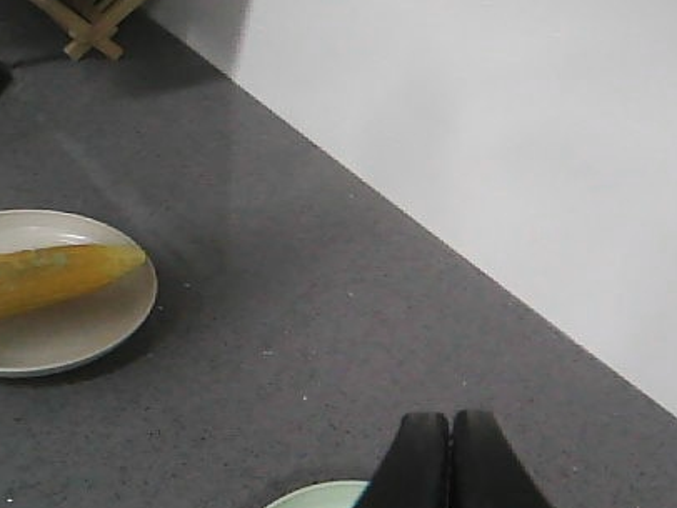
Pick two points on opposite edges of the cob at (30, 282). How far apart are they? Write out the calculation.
Actual size ≈ 4.7 cm
Edge pixels: (26, 251), (35, 308)
Size in pixels = √((35 − 26)² + (308 − 251)²) = 58 px
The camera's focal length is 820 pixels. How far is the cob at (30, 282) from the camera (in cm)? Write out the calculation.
Depth = focal length × actual size / size in pixels = 820 × 4.7 / 58 = 66.4 cm
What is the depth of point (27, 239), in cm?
73.4
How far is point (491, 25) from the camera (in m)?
0.786
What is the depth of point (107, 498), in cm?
57.0
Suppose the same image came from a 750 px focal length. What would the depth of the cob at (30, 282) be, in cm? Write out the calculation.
Depth = focal length × actual size / size in pixels = 750 × 4.7 / 58 = 60.8 cm
